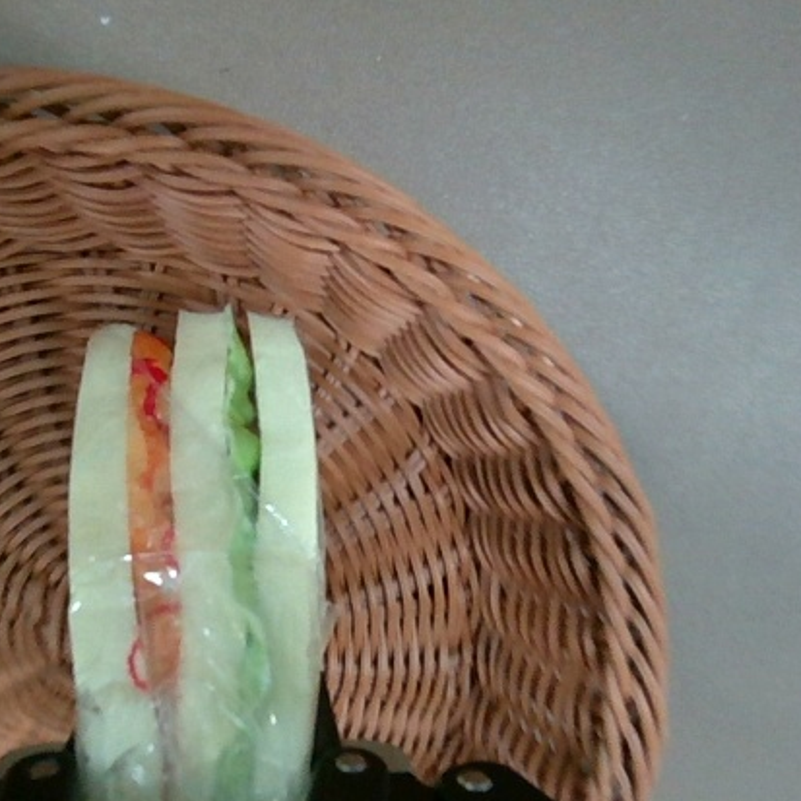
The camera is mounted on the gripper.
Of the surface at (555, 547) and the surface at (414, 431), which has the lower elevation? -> The surface at (414, 431)
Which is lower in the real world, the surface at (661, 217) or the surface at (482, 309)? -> The surface at (661, 217)
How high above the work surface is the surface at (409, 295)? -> About 1.7 inches
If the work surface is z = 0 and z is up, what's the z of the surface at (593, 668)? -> About 1.9 inches
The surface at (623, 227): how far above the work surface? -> About 0.0 inches
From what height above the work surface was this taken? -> About 8.5 inches
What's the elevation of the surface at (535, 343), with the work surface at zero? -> About 2.0 inches
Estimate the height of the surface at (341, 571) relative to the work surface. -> About 0.6 inches
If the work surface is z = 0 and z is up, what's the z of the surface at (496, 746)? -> About 1.0 inches
